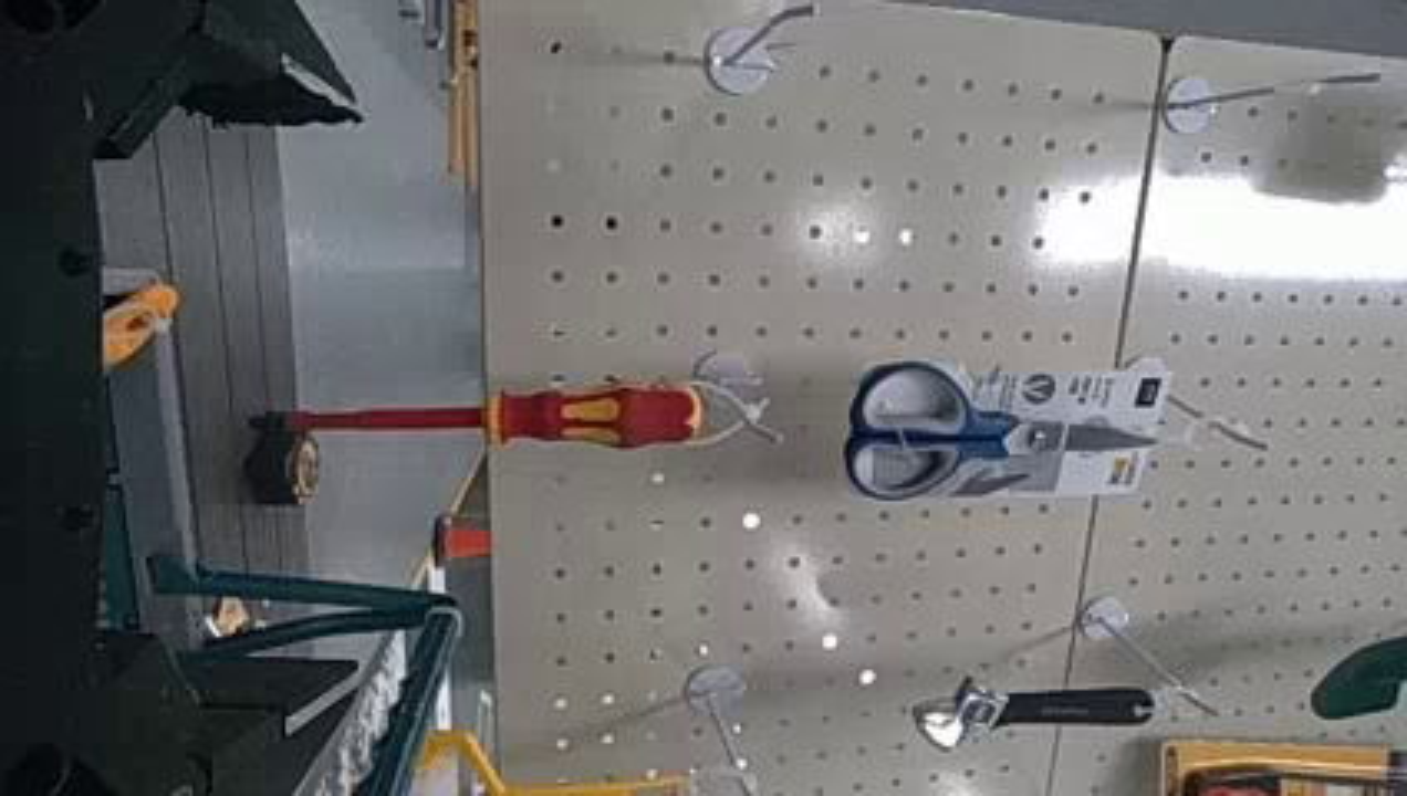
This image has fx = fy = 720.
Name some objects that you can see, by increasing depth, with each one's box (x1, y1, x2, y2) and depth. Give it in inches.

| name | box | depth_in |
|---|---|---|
| green metal frame | [146, 554, 465, 796] | 11.9 |
| yellow tool | [418, 730, 690, 796] | 13.6 |
| blue-handled scissors | [846, 362, 1155, 501] | 14.0 |
| metal pegboard hook | [704, 0, 856, 96] | 15.0 |
| metal pegboard hook | [684, 352, 783, 448] | 16.6 |
| metal pegboard hook | [1161, 70, 1384, 133] | 17.2 |
| metal pegboard hook | [684, 667, 757, 796] | 18.2 |
| metal pegboard hook | [1078, 597, 1218, 716] | 20.0 |
| red and yellow screwdriver | [246, 381, 780, 504] | 29.0 |

